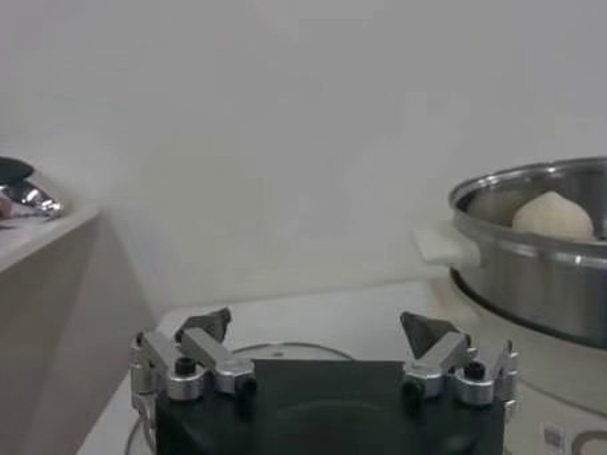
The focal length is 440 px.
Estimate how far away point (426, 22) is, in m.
0.65
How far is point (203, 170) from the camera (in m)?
0.72
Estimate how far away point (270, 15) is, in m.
0.66
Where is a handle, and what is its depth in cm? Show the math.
Location: (448, 250)
Edges: (421, 254), (471, 241)
Apparent span = √((471 − 421)² + (254 − 241)²) = 52 px
Physical span ≈ 4.0 cm
Depth = focal length × physical span ÷ apparent span = 440 × 4.0 ÷ 52 = 33.8 cm
